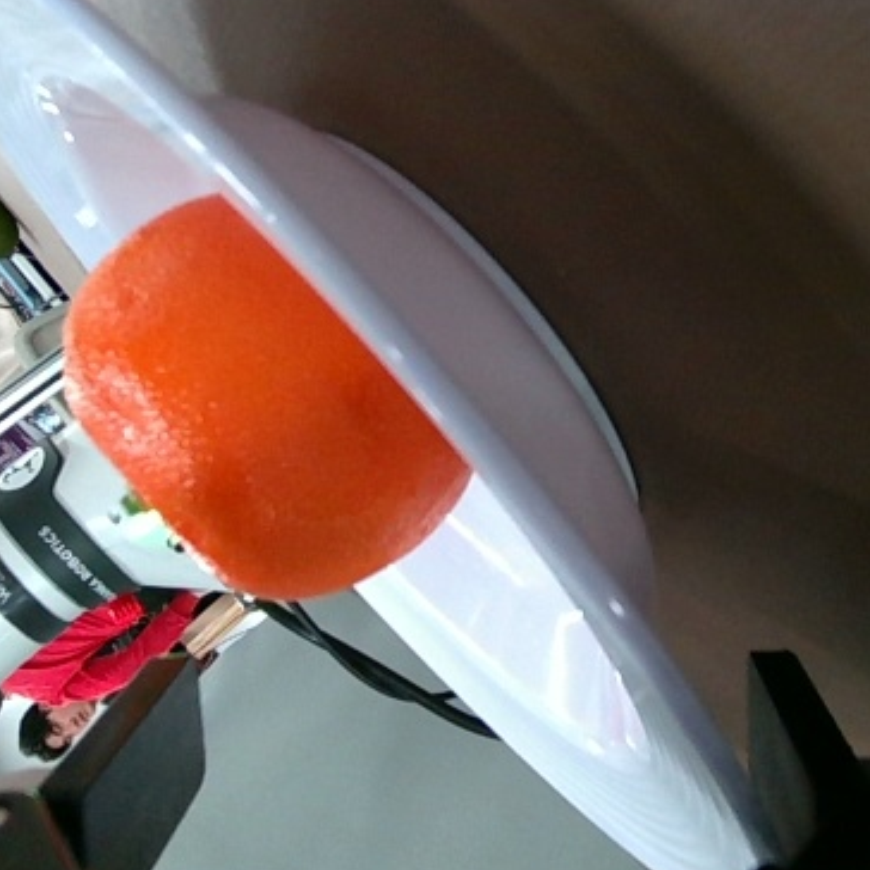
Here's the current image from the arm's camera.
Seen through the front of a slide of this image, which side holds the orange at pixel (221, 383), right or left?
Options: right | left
left
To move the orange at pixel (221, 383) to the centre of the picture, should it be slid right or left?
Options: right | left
right
